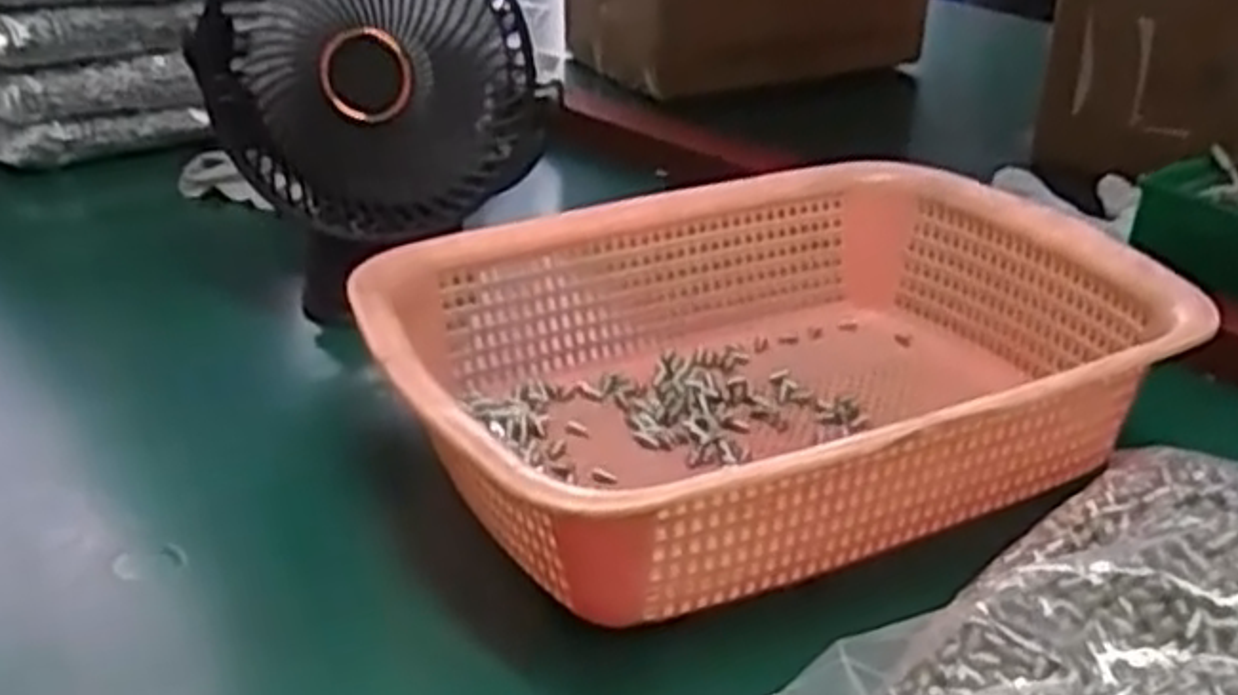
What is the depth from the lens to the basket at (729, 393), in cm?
49.7
